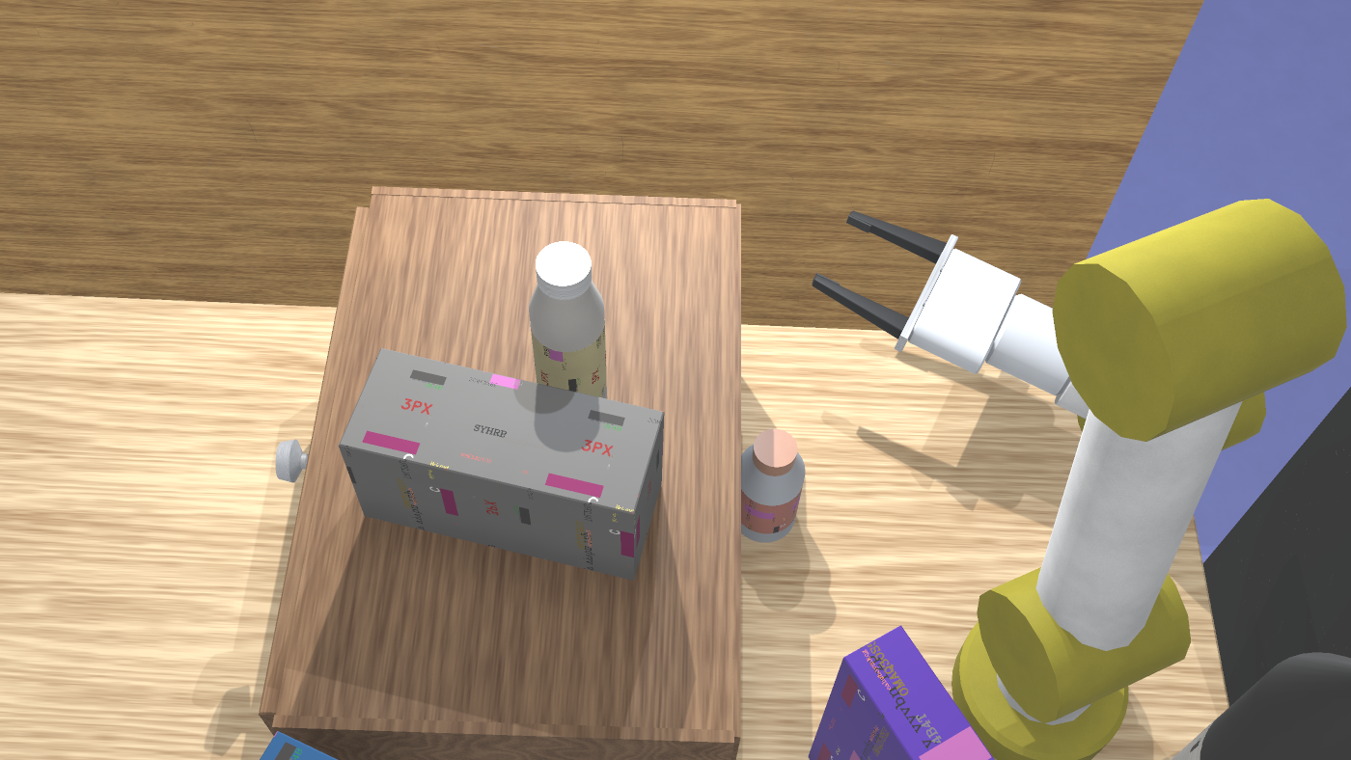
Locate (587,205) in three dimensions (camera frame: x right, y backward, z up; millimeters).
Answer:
(-60, -936, 118)

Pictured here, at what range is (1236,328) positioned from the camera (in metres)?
0.591

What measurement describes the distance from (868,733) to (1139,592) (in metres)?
0.170

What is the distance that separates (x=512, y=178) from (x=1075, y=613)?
0.711 m

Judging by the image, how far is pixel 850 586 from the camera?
3.254 ft

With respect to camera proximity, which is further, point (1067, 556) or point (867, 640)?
point (867, 640)

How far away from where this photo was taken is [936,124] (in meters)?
1.211

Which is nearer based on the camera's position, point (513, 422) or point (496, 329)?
point (513, 422)

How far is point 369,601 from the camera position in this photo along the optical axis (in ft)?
2.556

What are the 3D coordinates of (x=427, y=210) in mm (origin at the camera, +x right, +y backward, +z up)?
(-168, -930, 114)

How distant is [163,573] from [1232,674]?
40.58 inches

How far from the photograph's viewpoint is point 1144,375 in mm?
604

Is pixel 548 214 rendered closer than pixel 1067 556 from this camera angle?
No

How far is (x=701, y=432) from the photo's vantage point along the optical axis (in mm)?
843

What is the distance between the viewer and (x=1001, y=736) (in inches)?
35.49

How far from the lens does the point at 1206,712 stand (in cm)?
94.9

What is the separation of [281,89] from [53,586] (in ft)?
1.541
